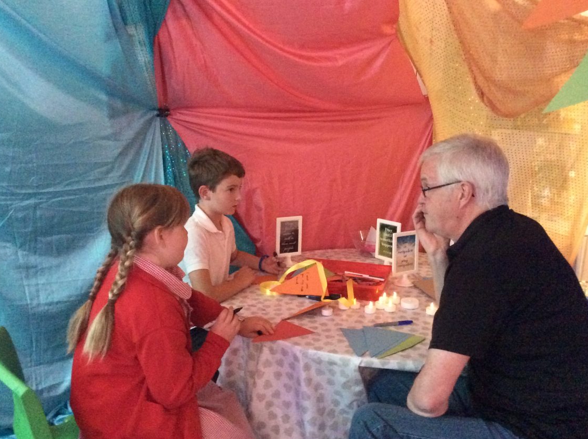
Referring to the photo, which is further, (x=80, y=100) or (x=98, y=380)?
(x=80, y=100)

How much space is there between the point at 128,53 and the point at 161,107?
0.30 meters

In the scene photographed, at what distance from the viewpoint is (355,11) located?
98.6 inches

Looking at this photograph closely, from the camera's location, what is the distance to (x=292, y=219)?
2444 mm

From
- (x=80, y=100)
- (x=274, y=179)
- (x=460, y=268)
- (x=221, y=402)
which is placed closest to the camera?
(x=460, y=268)

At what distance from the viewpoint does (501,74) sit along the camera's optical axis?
2375 mm

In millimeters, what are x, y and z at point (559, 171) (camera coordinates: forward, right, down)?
(2438, 1291, -235)

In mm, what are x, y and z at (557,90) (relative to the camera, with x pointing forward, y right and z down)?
(2312, 1219, -595)

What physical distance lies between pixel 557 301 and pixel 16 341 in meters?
2.16

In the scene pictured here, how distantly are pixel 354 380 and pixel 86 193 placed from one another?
1.47 m

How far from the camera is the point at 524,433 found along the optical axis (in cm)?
133

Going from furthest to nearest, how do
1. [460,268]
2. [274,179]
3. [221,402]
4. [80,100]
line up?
[274,179] → [80,100] → [221,402] → [460,268]

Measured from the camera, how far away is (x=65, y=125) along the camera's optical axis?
7.10 ft

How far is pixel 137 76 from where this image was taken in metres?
2.26

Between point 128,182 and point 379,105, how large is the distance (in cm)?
143

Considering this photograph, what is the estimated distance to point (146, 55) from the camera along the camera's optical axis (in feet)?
7.37

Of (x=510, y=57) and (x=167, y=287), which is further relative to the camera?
(x=510, y=57)

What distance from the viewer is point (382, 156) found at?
2877mm

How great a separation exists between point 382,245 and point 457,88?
901 mm

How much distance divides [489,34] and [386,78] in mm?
549

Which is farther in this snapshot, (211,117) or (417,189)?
(417,189)

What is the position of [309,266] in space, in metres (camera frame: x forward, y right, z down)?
(2.14, 0.07, 0.20)

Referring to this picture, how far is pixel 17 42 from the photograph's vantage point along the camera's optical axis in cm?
203
